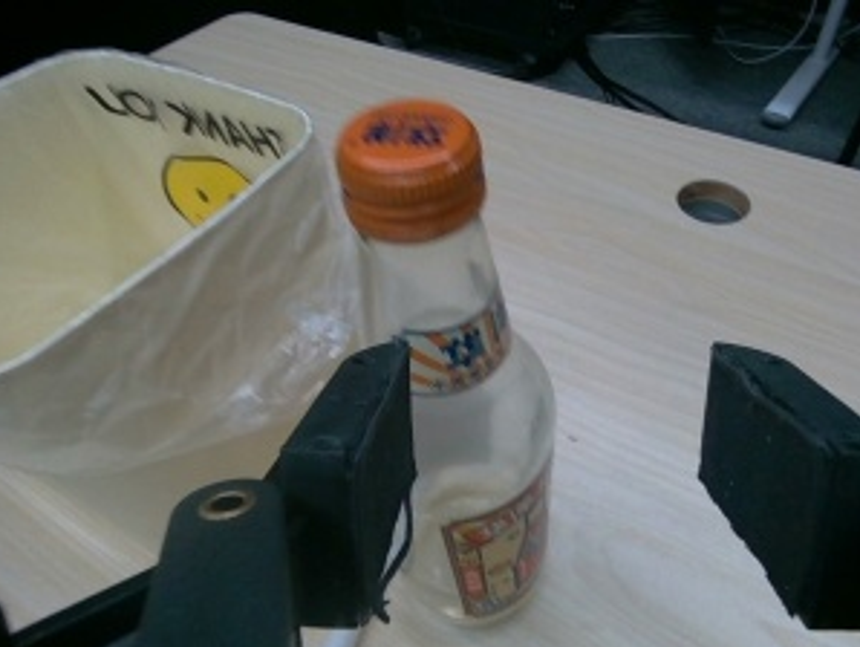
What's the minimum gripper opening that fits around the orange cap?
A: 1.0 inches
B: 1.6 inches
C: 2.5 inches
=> A
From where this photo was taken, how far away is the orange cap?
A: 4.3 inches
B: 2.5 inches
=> A
